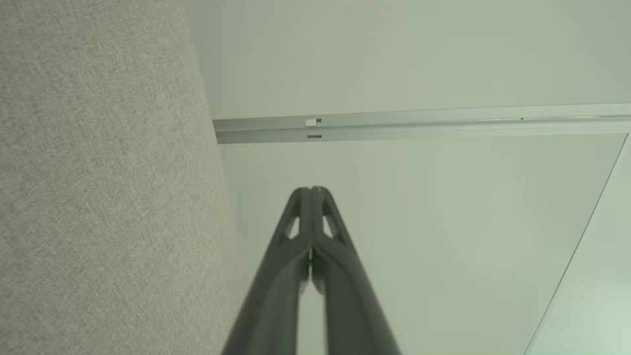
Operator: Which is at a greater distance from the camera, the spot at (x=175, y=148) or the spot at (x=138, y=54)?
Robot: the spot at (x=175, y=148)
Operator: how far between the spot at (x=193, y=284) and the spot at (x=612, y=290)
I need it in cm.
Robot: around 117.6 cm
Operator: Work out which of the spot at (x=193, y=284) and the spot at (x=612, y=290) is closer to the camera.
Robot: the spot at (x=193, y=284)
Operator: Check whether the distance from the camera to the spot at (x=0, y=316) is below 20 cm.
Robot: yes
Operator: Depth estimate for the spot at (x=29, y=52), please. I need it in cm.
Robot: around 13.8 cm
